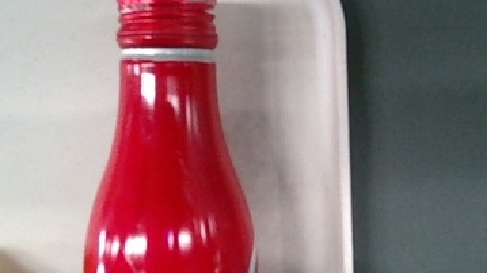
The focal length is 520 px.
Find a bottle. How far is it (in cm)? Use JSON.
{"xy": [171, 258], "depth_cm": 13.5}
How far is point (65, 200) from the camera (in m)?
0.193
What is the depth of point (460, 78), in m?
0.177
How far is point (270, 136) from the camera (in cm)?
18.4
